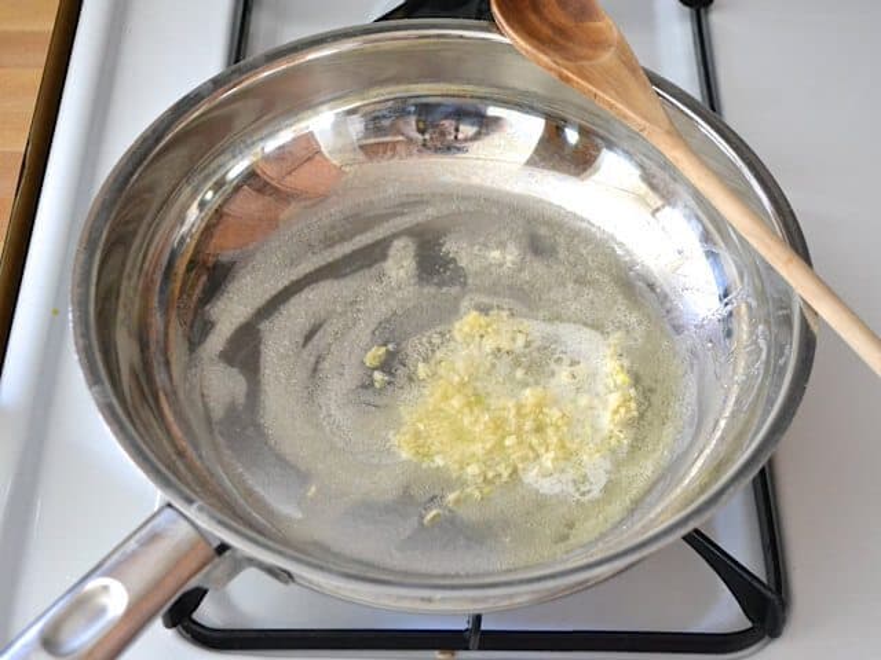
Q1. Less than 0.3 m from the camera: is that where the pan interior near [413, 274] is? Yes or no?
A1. no

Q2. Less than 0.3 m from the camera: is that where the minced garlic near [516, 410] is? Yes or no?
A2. no

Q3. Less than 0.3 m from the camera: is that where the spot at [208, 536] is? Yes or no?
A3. no

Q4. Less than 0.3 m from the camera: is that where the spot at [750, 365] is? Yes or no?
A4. no

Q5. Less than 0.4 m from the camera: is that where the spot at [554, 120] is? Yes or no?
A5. no

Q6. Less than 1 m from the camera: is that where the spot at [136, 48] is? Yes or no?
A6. yes

